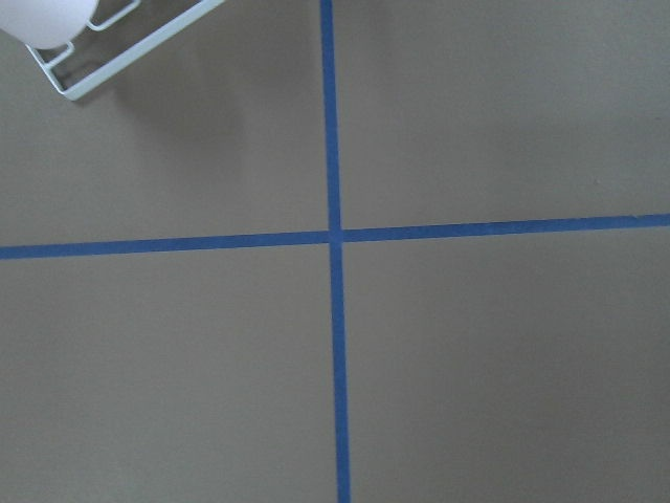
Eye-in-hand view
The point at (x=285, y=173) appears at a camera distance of 0.38 m.
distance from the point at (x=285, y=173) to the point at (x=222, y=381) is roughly 0.17 m
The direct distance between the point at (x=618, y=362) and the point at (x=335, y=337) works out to 0.22 m.
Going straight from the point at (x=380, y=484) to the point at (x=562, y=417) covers 0.15 m.
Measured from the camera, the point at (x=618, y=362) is 0.37 m away.
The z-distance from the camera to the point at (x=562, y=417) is 0.37 m.
